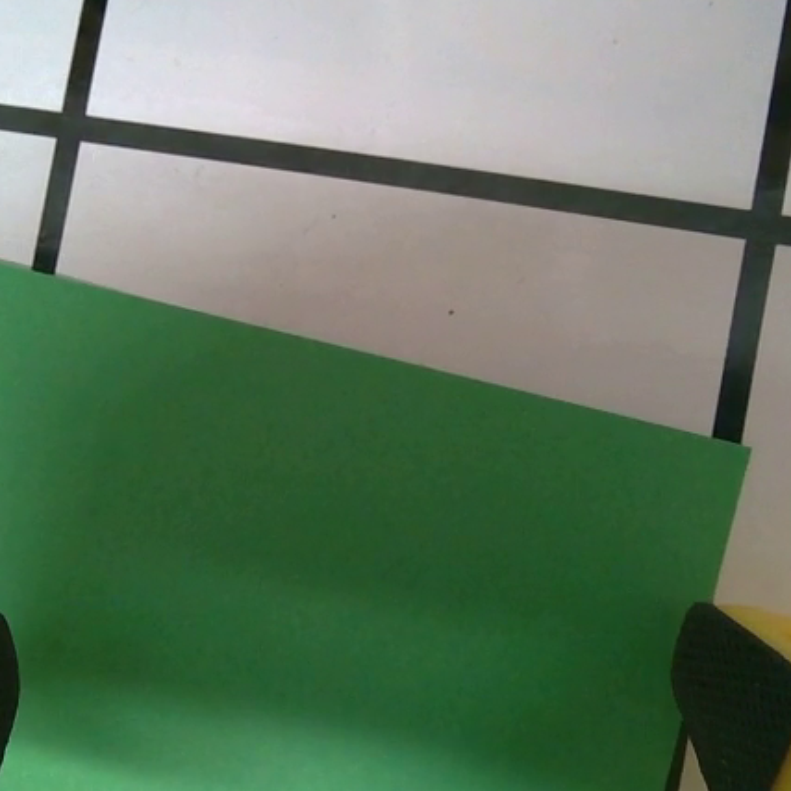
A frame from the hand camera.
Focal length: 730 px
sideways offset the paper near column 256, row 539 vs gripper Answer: For the paper near column 256, row 539: 0.012 m to the left.
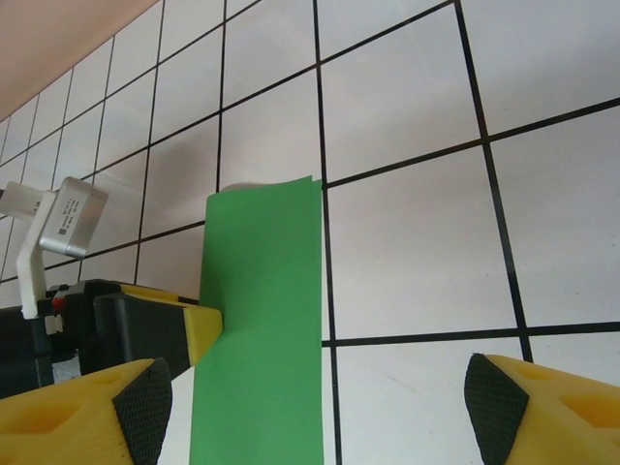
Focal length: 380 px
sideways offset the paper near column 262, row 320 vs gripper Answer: For the paper near column 262, row 320: 0.034 m to the left.
